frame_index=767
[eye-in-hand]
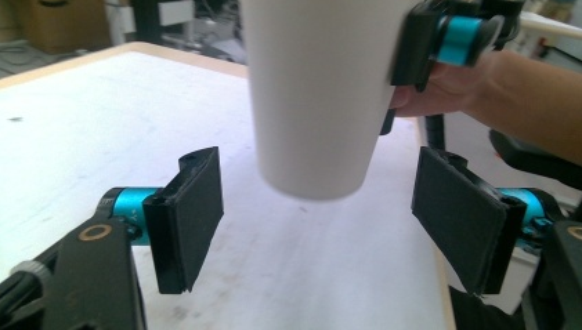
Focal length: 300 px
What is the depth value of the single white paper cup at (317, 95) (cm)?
10.0 cm.
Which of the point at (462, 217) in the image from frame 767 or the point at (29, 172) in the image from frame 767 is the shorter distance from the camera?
The point at (462, 217) in the image from frame 767.
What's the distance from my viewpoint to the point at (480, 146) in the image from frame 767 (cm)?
197.3 cm.
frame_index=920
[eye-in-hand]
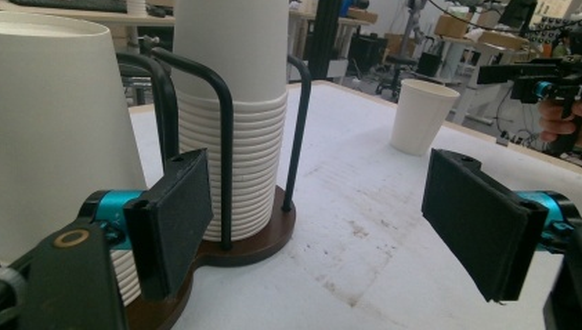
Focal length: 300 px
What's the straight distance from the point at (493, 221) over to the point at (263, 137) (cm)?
13.2 cm.
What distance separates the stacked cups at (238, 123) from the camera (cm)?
16.8 cm.
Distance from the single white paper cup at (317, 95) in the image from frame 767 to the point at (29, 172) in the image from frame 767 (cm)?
28.1 cm.
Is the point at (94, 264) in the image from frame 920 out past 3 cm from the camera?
Yes.
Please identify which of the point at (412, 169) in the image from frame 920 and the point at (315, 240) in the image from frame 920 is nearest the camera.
The point at (315, 240) in the image from frame 920.
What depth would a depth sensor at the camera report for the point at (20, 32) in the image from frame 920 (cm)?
9.7 cm.
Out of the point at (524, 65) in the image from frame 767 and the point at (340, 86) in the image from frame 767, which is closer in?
The point at (340, 86) in the image from frame 767.
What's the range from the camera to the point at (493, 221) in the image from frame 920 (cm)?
7.2 cm.
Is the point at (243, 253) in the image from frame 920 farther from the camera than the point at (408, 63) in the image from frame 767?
Yes.
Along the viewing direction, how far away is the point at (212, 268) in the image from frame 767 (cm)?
20.7 cm.
